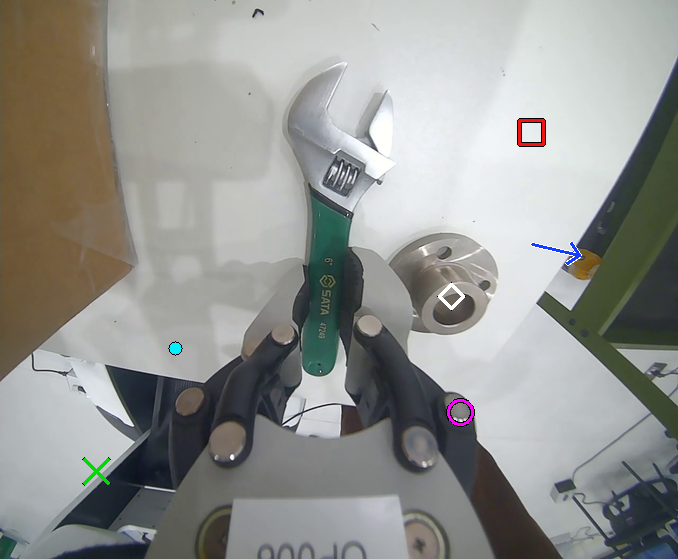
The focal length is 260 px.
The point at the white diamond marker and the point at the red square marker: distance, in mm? Around 76mm.
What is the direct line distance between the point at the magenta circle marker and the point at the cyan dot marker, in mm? That's roughly 166mm.
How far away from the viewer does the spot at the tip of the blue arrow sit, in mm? That's 513mm.
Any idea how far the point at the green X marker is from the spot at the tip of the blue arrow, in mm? Somewhere around 2630mm.
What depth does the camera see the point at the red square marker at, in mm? That's 96mm.
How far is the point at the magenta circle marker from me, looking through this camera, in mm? It's about 66mm away.
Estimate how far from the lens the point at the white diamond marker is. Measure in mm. Roughly 117mm from the viewpoint.
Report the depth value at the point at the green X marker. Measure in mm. The camera is 1488mm from the point at the green X marker.
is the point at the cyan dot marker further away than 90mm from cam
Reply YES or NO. YES.
